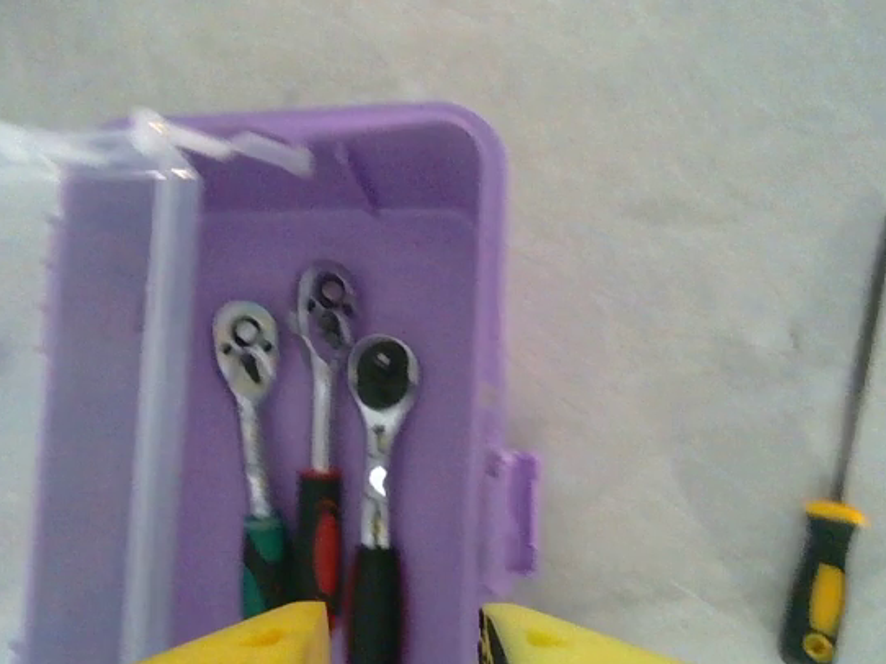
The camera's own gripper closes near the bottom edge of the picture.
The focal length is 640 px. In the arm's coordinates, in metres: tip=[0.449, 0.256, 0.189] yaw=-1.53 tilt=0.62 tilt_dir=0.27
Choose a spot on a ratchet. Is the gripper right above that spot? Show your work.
Ratchet: at (384, 367)
Spot straight below the gripper: (456, 559)
Error right in the picture ≈ -0.030 m
Error up in the picture ≈ 0.068 m
Picture right, in the arm's axes = (cos(yaw), sin(yaw)) = (cos(-1.53), sin(-1.53)) = (0.041, -0.999)
Picture up, in the arm's axes = (-sin(yaw), cos(yaw)) = (0.999, 0.041)
Move = error right · picture right + error up · picture up = -0.030 · (0.041, -0.999) + 0.068 · (0.999, 0.041) = (0.067, 0.033) m
New position = tip + move = (0.449, 0.256) + (0.067, 0.033) = (0.516, 0.289) m
Distance to move = √(0.067² + 0.033²) = 0.075 m
Lined up (within 0.02 m)? 0.075 ≥ 0.02, so no
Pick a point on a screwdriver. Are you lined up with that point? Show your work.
Screwdriver: at (813, 609)
Spot straight below the gripper: (456, 559)
Error right in the picture ≈ 0.120 m
Error up in the picture ≈ -0.022 m
Picture right, in the arm's axes = (cos(yaw), sin(yaw)) = (cos(-1.53), sin(-1.53)) = (0.041, -0.999)
Picture up, in the arm's axes = (-sin(yaw), cos(yaw)) = (0.999, 0.041)
Move = error right · picture right + error up · picture up = 0.120 · (0.041, -0.999) + (-0.022) · (0.999, 0.041) = (-0.017, -0.121) m
New position = tip + move = (0.449, 0.256) + (-0.017, -0.121) = (0.432, 0.135) m
Distance to move = √((-0.017)² + (-0.121)²) = 0.122 m
Lined up (within 0.02 m)? 0.122 ≥ 0.02, so no
